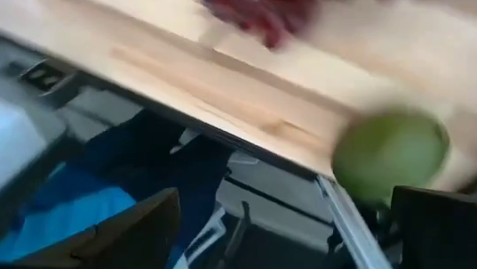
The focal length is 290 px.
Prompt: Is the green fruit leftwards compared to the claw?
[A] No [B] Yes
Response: A

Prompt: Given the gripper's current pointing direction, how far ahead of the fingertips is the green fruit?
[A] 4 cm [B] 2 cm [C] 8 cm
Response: C

